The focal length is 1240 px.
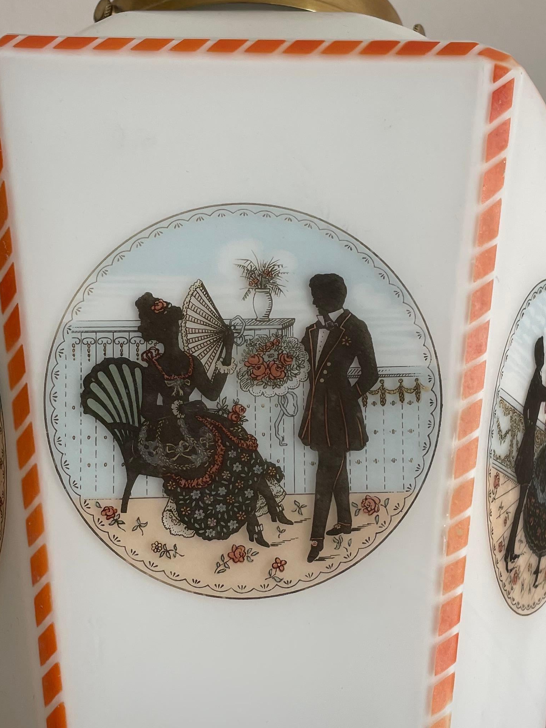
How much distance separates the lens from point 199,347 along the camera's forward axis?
509 mm

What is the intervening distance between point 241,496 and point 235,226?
4.4 inches

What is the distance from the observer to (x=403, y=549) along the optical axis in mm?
513

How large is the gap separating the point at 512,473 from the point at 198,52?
0.23 m

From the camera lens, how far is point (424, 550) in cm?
52

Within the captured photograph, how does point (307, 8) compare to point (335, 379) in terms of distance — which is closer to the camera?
point (335, 379)

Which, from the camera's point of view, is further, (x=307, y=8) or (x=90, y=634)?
(x=307, y=8)

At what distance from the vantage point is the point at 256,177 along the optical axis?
0.52m

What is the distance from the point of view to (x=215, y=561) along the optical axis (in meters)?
0.51

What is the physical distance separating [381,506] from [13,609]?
0.55 feet

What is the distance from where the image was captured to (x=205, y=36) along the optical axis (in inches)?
22.7

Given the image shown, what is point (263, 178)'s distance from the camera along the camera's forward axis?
1.70ft

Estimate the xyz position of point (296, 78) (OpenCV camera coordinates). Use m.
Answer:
(0.01, -0.12, 0.52)

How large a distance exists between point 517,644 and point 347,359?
17 centimetres

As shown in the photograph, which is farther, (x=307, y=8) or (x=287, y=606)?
(x=307, y=8)

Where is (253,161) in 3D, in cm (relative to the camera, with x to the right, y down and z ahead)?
(-1, -8, 52)

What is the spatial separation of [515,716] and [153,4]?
0.39 m

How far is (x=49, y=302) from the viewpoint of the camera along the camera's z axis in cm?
52

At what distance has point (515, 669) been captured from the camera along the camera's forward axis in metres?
0.58

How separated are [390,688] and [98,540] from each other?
136 millimetres

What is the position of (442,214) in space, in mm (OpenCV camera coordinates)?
(72, -63, 524)
